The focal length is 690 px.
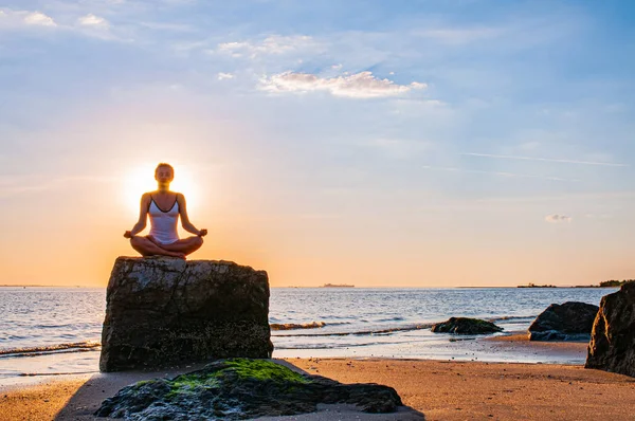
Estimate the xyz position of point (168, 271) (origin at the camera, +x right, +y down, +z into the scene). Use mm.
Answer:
(-2348, 961, 10914)

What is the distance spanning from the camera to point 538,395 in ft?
27.8

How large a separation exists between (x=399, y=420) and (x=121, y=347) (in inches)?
220

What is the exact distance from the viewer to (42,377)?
1143cm

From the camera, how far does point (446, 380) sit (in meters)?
10.2

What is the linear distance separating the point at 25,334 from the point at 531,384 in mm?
19904

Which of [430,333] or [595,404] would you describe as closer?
[595,404]

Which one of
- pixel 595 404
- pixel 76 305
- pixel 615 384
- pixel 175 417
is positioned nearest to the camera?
pixel 175 417

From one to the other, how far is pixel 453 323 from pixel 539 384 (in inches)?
618

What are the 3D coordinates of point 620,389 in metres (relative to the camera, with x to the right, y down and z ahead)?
(4.00, 2.37, 9.12)

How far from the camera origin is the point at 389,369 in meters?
11.9

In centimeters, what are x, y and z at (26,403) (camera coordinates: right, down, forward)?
(-345, 229, 820)

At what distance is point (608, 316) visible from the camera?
11.7 metres

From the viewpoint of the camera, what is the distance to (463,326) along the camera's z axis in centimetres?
2452

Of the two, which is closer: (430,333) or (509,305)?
(430,333)

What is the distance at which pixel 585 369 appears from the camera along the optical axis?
11742 mm

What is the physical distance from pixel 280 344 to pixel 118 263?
9487 millimetres

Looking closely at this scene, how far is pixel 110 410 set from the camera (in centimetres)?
699

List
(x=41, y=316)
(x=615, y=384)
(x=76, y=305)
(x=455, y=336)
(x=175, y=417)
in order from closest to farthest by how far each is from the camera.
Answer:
(x=175, y=417) < (x=615, y=384) < (x=455, y=336) < (x=41, y=316) < (x=76, y=305)

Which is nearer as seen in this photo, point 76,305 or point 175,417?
point 175,417

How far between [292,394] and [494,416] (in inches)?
80.6

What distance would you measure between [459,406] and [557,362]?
7.32 metres

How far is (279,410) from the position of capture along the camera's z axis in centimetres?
669
